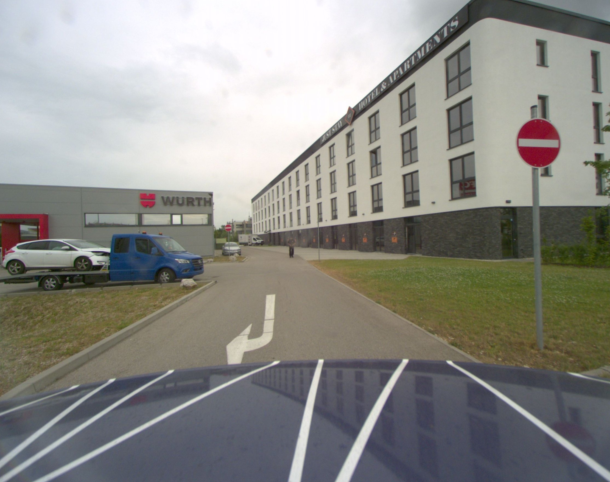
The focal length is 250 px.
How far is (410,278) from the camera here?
8.87 metres

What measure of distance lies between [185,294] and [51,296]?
19.1 ft

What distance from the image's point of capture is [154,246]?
10.9 m

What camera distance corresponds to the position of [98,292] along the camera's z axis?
10.5 m

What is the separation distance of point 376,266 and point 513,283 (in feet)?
21.1

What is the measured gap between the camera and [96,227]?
22.9 m

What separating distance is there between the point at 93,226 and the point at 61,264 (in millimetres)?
14516

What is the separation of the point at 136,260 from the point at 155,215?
51.2ft

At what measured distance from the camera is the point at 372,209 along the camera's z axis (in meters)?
22.6

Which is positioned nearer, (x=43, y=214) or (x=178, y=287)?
(x=178, y=287)

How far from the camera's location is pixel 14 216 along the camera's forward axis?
20.6 metres

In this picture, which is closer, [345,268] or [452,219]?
[345,268]

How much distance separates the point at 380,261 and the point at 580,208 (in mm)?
12307

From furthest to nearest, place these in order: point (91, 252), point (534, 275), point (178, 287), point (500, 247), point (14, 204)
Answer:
point (14, 204) → point (500, 247) → point (91, 252) → point (178, 287) → point (534, 275)

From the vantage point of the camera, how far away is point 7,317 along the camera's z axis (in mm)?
8765

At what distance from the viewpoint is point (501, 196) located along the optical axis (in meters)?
12.7

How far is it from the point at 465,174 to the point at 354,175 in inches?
481

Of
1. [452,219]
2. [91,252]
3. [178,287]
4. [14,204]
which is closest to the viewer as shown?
[178,287]

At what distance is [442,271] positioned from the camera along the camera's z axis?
9903 mm

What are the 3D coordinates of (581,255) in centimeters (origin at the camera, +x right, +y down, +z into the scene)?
(1075, 58, 898)

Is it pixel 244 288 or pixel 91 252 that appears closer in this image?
pixel 244 288

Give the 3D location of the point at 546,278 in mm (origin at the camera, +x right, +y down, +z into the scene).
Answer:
(7578, 1184, 7313)

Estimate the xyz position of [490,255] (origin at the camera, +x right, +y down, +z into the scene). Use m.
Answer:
(10.06, 0.80, 12.78)
